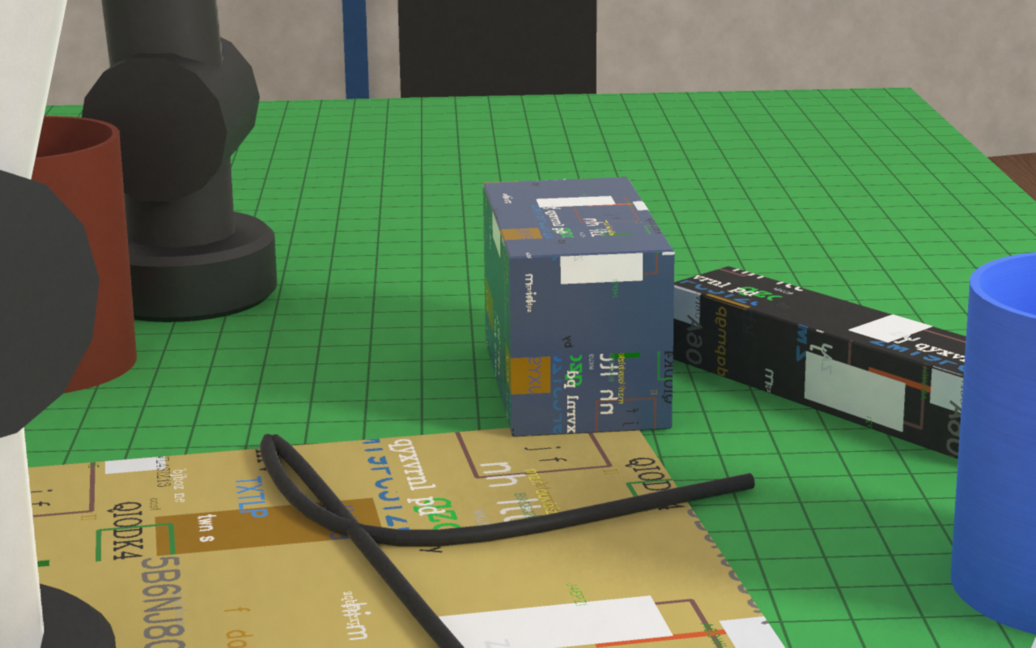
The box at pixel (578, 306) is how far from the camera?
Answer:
845 mm
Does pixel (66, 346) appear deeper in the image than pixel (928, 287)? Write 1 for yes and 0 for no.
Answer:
0
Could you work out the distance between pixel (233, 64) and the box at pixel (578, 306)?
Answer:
287 mm
